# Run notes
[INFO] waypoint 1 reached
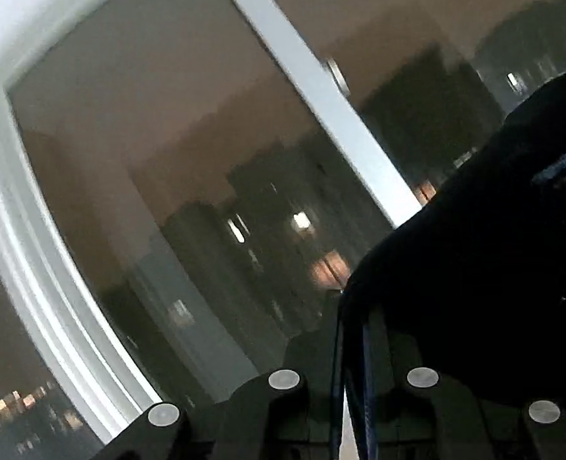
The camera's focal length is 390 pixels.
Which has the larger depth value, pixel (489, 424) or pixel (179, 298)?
pixel (179, 298)
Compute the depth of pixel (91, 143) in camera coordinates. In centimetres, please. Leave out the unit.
52.0
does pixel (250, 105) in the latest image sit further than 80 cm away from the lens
No.
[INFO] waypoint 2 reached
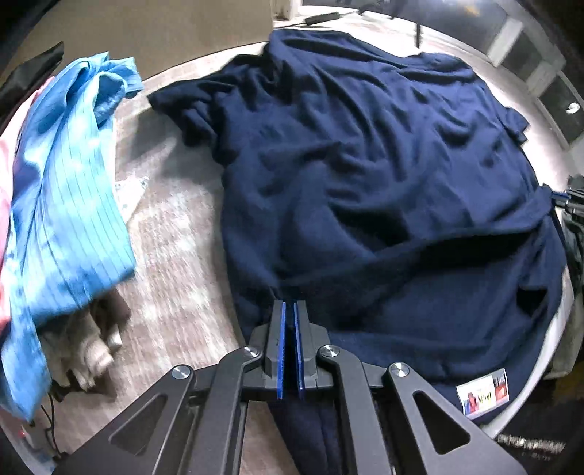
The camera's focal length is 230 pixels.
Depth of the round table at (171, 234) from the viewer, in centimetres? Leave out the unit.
13.8
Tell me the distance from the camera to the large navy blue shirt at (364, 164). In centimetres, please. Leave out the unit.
15.2
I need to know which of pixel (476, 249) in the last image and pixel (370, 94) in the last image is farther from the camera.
pixel (370, 94) in the last image
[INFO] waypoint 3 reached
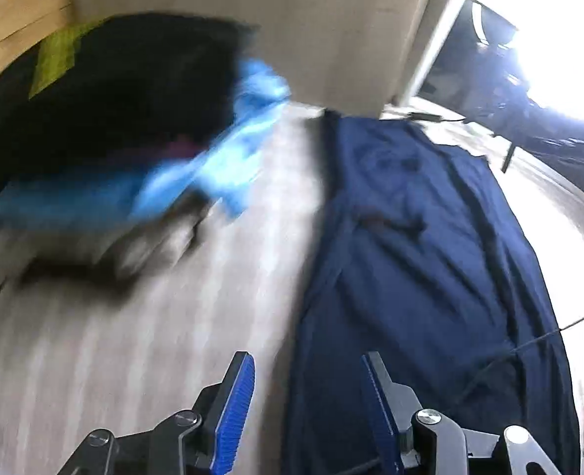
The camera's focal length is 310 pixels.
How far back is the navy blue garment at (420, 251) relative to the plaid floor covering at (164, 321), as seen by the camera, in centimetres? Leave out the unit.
9.6
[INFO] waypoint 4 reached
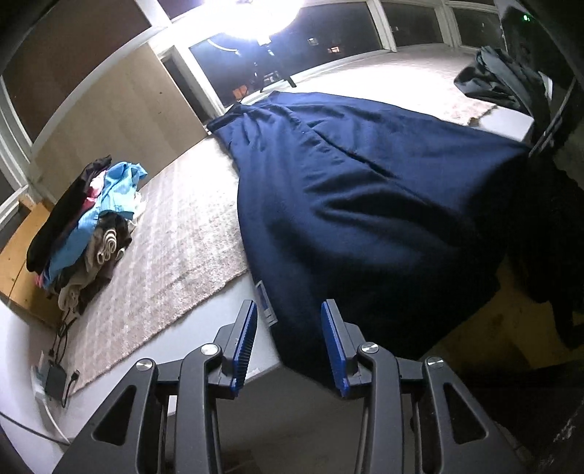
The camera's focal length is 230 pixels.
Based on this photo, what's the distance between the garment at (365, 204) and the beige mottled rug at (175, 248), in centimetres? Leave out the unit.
21.0
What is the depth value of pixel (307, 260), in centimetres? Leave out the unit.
15.0
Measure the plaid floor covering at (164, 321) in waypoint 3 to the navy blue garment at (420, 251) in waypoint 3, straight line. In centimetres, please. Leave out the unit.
25.5
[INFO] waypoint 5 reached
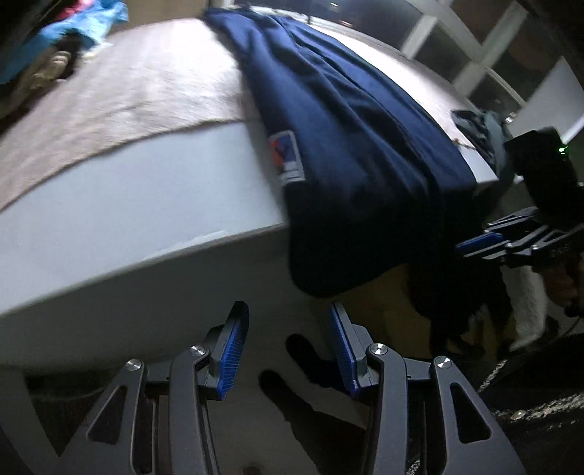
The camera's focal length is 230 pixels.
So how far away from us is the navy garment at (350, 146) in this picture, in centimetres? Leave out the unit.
13.9
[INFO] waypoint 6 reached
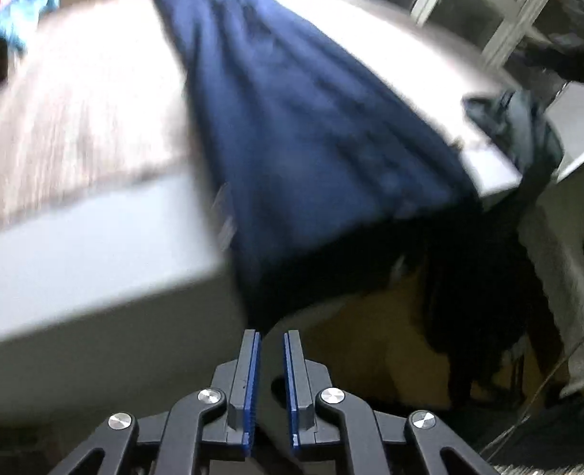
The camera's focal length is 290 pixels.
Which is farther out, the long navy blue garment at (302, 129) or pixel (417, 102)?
pixel (417, 102)
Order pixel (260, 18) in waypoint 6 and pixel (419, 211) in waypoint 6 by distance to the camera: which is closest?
pixel (419, 211) in waypoint 6
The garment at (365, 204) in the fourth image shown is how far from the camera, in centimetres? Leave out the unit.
15.7
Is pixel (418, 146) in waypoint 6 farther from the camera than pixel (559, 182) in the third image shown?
No.
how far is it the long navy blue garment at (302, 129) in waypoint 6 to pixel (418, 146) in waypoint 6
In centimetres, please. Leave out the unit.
11.4
